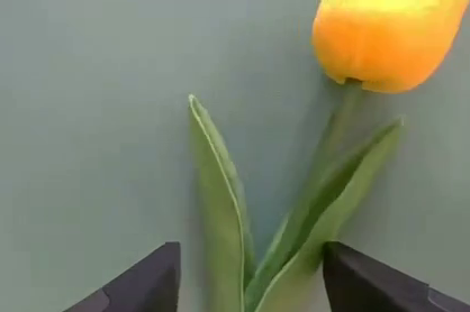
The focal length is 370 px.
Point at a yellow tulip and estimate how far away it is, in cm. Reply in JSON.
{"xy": [381, 38], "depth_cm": 8.3}
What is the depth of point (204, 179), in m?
0.12
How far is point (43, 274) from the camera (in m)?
0.13
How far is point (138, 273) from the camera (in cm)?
8.2
